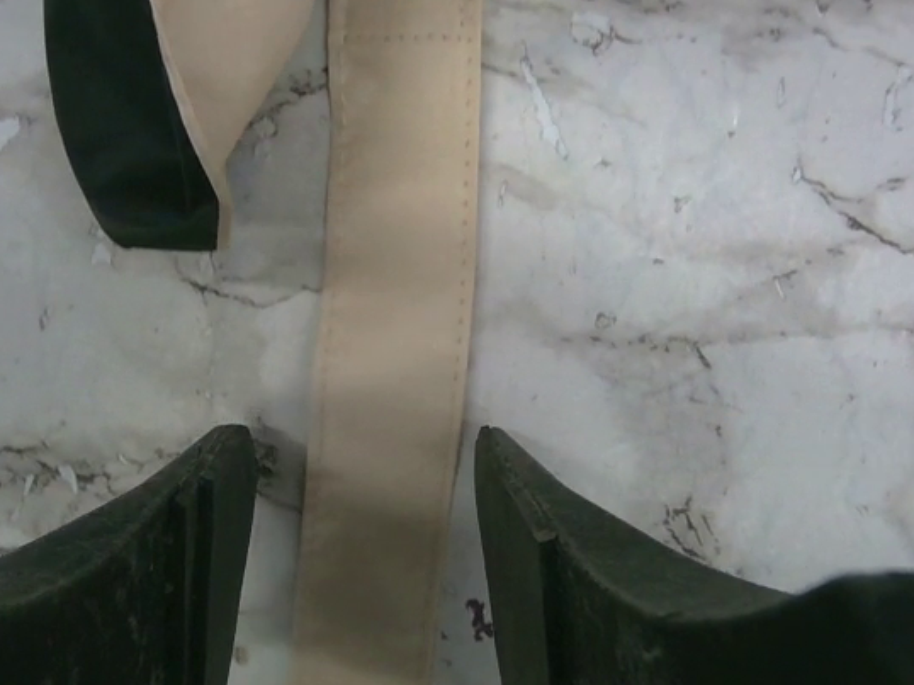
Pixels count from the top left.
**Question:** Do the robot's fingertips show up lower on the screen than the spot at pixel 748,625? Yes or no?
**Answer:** No.

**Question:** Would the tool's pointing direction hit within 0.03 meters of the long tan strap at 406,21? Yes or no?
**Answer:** No.

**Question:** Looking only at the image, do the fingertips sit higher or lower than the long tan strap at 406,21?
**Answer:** In the image, the fingertips appear lower than the long tan strap at 406,21.

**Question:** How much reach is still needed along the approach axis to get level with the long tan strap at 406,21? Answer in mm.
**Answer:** 62 millimeters along the approach axis.

